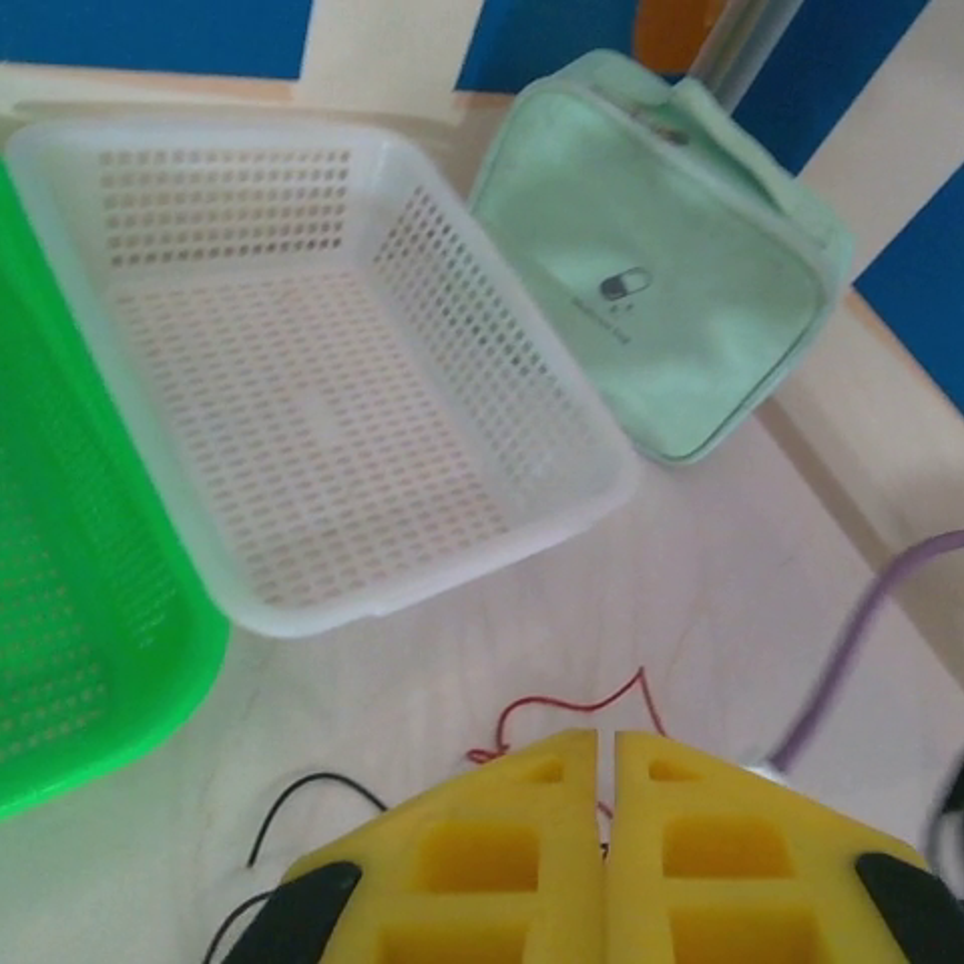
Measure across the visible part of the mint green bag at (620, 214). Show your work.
True size: about 25.7 cm
Edge pixels: (514, 107), (782, 376)
Size in the image = sqrt((782 - 514)^2 + (376 - 107)^2) = 380 px
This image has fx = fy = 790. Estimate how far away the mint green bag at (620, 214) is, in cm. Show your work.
Distance = focal length * true size / size in the image = 790 * 25.7 / 380 = 53.4 cm
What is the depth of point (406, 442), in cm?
55.6
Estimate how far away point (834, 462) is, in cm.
79.0
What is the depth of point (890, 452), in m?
0.74
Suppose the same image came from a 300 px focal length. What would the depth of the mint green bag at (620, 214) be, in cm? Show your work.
Distance = focal length * true size / size in the image = 300 * 25.7 / 380 = 20.3 cm
